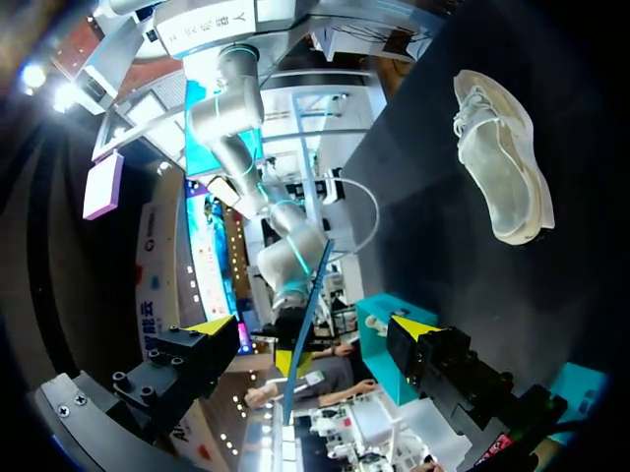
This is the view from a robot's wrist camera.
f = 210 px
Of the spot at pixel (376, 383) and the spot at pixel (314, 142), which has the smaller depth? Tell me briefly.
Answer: the spot at pixel (376, 383)
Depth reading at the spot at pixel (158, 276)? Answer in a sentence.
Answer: The depth is 440 cm.
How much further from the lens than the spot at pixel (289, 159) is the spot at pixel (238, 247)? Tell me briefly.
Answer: Roughly 172 cm farther from the camera.
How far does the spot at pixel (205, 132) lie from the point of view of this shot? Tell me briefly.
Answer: Roughly 39 cm.
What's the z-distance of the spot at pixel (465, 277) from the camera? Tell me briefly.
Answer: 37 cm.
